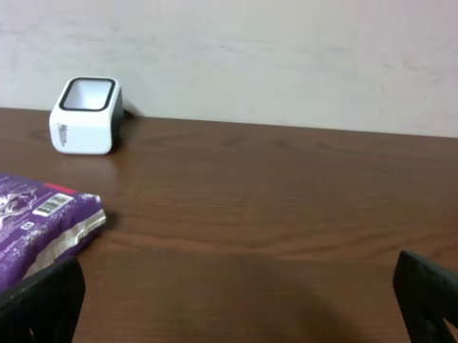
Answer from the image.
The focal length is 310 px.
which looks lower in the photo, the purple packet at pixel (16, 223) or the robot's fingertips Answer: The robot's fingertips.
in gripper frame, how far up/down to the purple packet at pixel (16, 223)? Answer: Down 75mm.
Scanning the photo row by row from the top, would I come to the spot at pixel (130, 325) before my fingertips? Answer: No.
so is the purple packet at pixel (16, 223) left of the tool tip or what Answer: Yes.
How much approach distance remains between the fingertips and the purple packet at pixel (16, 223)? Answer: Roughly 140mm.
